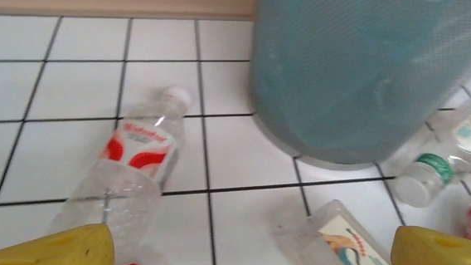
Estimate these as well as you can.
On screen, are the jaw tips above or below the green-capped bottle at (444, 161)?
below
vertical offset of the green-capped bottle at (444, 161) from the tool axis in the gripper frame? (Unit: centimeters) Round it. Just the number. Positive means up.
-12
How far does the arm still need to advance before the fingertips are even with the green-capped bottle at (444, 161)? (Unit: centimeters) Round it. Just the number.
22
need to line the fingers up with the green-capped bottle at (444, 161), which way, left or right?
right
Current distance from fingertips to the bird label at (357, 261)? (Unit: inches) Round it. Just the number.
8
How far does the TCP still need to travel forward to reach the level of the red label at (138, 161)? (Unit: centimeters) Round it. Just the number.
17
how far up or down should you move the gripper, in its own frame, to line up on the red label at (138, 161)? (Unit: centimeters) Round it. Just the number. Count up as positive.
-8
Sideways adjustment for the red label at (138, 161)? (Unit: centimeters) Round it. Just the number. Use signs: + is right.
-10
